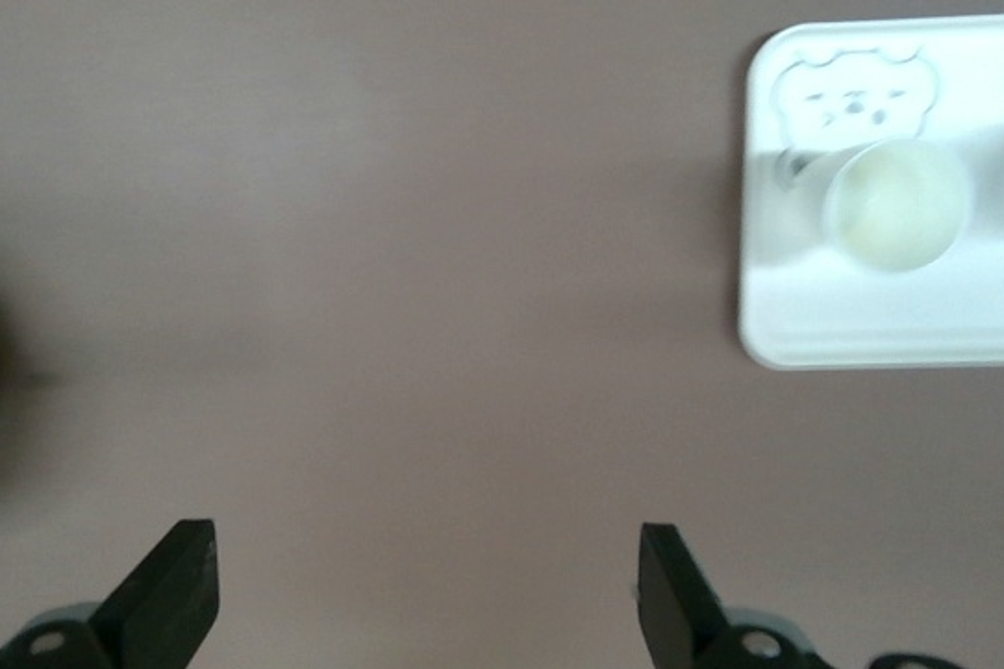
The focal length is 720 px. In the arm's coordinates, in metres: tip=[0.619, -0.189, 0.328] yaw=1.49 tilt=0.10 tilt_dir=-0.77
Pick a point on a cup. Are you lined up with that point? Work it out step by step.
Cup: pixel (888, 202)
Where the gripper would land: (488, 298)
Gap right in the image: about 0.257 m
Gap up in the image: about 0.062 m
Image right, in the arm's axes = (cos(yaw), sin(yaw)) = (cos(1.49), sin(1.49)) = (0.081, 0.997)
Image up, in the arm's axes = (-sin(yaw), cos(yaw)) = (-0.997, 0.081)
Move = gap right * image right + gap up * image up = 0.257 * (0.081, 0.997) + 0.062 * (-0.997, 0.081) = (-0.041, 0.261) m
Goal = tip + move = (0.619, -0.189) + (-0.041, 0.261) = (0.578, 0.072) m
Distance to move = sqrt((-0.041)^2 + 0.261^2) = 0.264 m
Lined up (within 0.02 m)? 0.264 >= 0.02, so no
